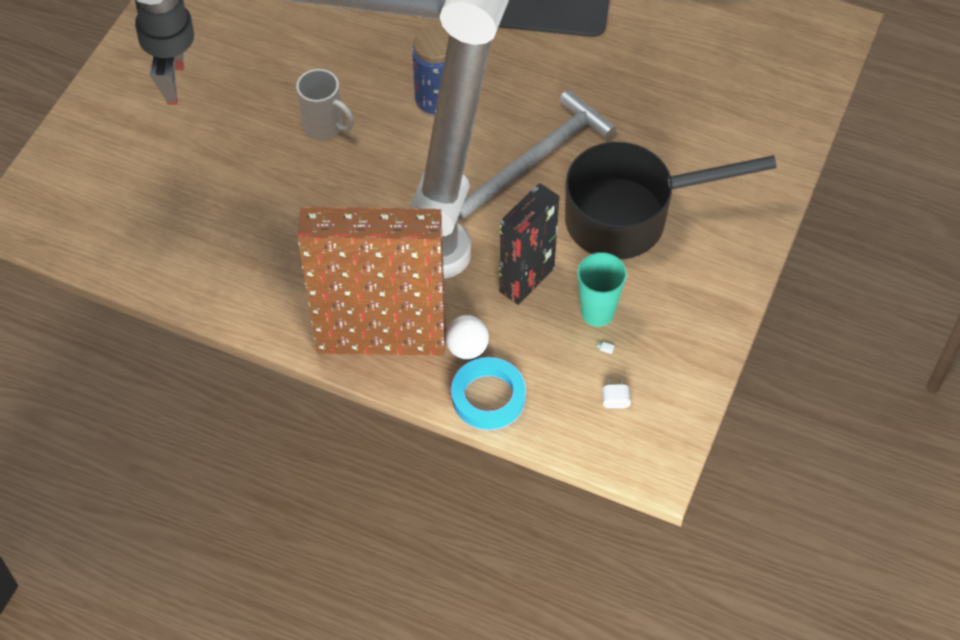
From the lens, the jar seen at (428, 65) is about 2.67 m away.
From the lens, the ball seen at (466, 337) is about 2.47 m away.
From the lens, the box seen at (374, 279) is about 2.35 m away.
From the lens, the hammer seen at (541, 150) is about 2.71 m away.
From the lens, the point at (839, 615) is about 3.25 m away.
